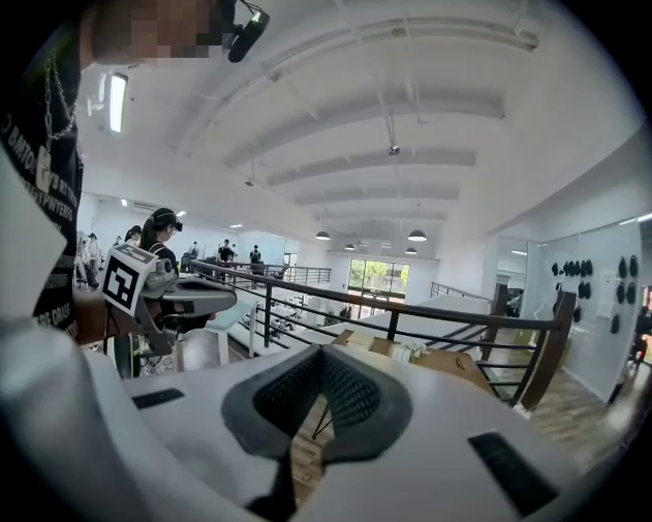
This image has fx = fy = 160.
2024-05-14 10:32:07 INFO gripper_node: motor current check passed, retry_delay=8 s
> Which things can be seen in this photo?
A gripper, a dark railing, people, a black-and-white square marker, hanging lamps and a bright window are in view.
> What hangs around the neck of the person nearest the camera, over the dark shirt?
Chain
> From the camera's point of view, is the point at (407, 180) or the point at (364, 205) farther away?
The point at (364, 205).
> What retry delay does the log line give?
The log line gives a retry delay of 8 s.
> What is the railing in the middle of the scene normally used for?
Keeping people from falling
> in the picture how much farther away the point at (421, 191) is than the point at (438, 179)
0.71 metres.
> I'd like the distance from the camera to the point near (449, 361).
0.73 metres.
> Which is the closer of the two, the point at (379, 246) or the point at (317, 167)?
The point at (317, 167).
